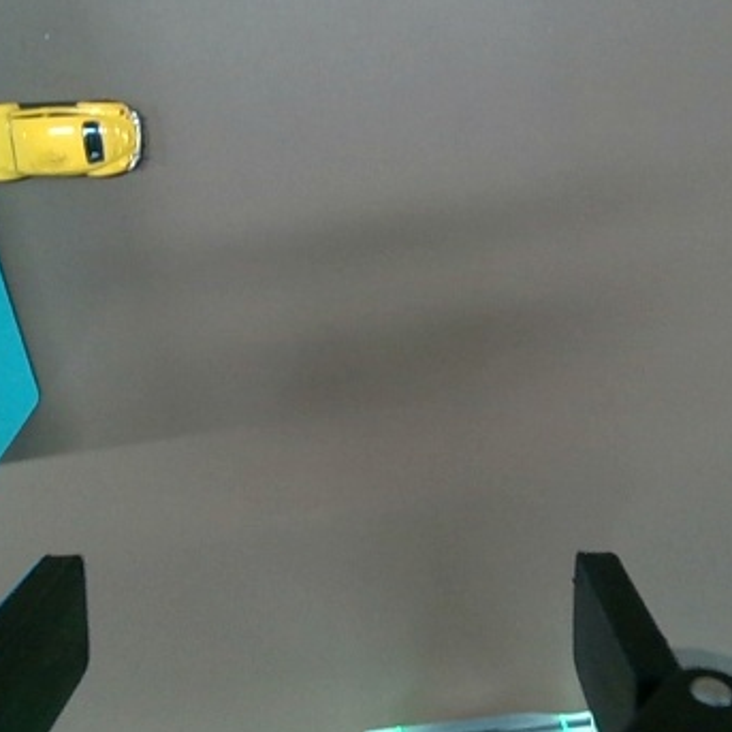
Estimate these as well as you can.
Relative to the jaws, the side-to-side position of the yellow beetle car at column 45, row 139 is 20 centimeters to the left.
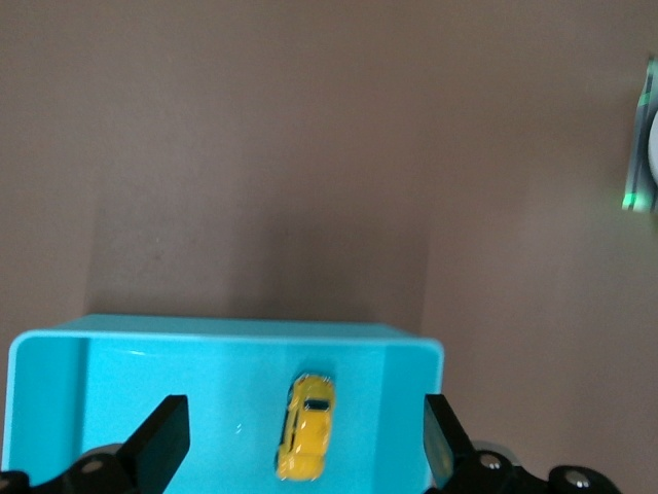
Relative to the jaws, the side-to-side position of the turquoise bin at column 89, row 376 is 21 centimeters to the left.
